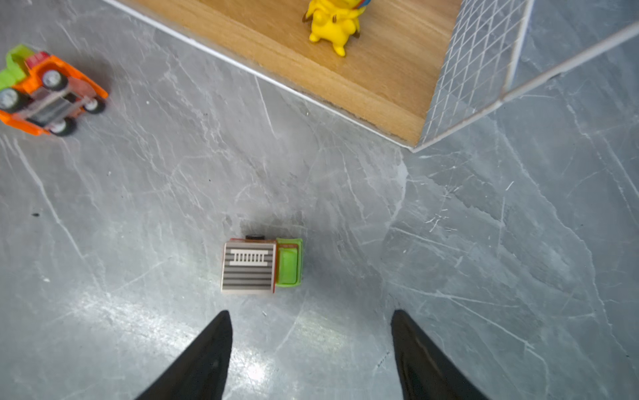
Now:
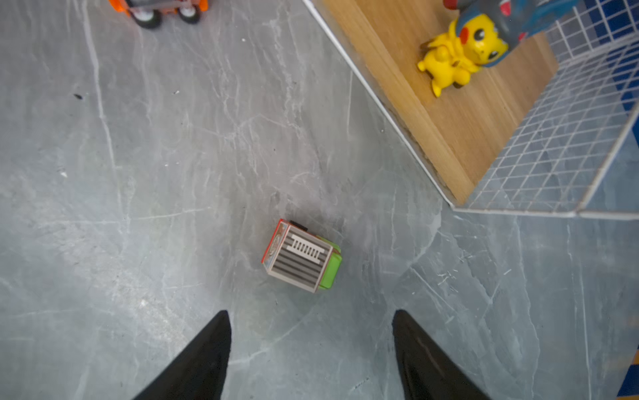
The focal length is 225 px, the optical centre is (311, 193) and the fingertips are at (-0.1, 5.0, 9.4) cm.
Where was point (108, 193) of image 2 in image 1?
[85, 280]
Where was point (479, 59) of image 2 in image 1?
[348, 4]
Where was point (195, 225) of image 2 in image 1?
[165, 276]
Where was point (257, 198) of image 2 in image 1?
[210, 229]
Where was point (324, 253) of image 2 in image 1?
[268, 253]
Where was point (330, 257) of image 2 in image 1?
[278, 254]
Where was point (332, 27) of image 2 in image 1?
[218, 49]
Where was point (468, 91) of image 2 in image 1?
[378, 32]
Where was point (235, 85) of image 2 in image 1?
[154, 143]
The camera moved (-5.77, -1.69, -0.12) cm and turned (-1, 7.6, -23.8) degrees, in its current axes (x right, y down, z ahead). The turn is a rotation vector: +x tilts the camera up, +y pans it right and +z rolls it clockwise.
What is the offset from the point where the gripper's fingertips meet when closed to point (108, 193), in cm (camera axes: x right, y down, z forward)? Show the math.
Match in image 1: (85, 280)
Lens distortion: small
With the camera's turn undone = (85, 280) rotated by (1, -7.6, 23.8) degrees = (-3, 168)
Disparity in x = -3 - 108 = -111 px
Pixels from centre = -3 - 311 = -314 px
Depth = (focal length × move right - pixels from centre × move ahead) / disparity = (225 × (-5.77) - (-314) × (-0.12)) / (-111) = (-1298.25 - 37.68) / (-111) = -1335.93 / (-111) = 12.0 cm
Right of the camera = (x - centre x) × depth / focal length = (108 - 311) × 12.0 / 225 = -10.8 cm
Down from the camera = (y - centre y) × depth / focal length = (193 - 193) × 12.0 / 225 = 0.0 cm
Offset = (right, down, depth) - fingertips = (-10.8, 0.0, 12.0) - (-0.1, 5.0, 9.4) = (-10.7, -5.0, 2.6) cm
Would the fingertips close on that exact spot? no
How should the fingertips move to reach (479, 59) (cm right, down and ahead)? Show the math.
Match in image 1: (348, 4)
Lens distortion: small
With the camera's turn undone = (348, 4) rotated by (1, -7.6, 23.8) degrees = (391, 29)
Disparity in x = 391 - 479 = -88 px
Pixels from centre = 391 - 311 = 80 px
Depth = (focal length × move right - pixels from centre × move ahead) / disparity = (225 × (-5.77) - 80 × (-0.12)) / (-88) = (-1298.25 - (-9.6)) / (-88) = -1288.65 / (-88) = 14.6 cm
Right of the camera ≈ 10.9 cm
Down from the camera ≈ -8.1 cm
Offset = (right, down, depth) - fingertips = (10.9, -8.1, 14.6) - (-0.1, 5.0, 9.4) = (11.0, -13.1, 5.2) cm
Would the fingertips close on that exact spot? no
